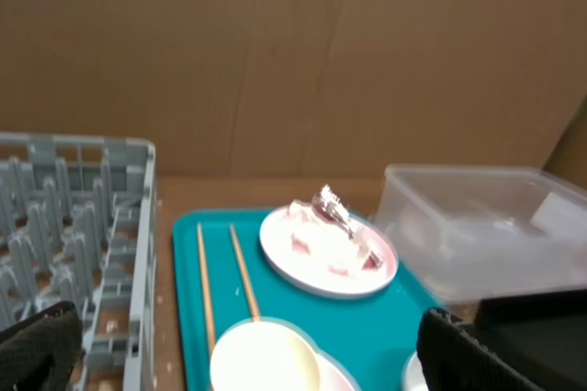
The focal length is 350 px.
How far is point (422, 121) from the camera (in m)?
0.716
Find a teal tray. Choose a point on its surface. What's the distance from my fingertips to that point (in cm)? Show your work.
Where the fingertips would meet: pixel (247, 321), depth ≈ 9.5 cm
Teal tray: pixel (362, 329), depth ≈ 38.7 cm
Forward = object depth - fingertip depth = 38.7 - 9.5 = 29.2 cm
Right of the fingertips ≈ 12.3 cm
Down from the fingertips ≈ 11.3 cm
Distance = sqrt(forward^2 + right^2 + down^2) = sqrt(29.2^2 + 12.3^2 + 11.3^2) = 33.6 cm
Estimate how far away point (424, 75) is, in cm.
66.3
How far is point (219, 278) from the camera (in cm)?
42.5
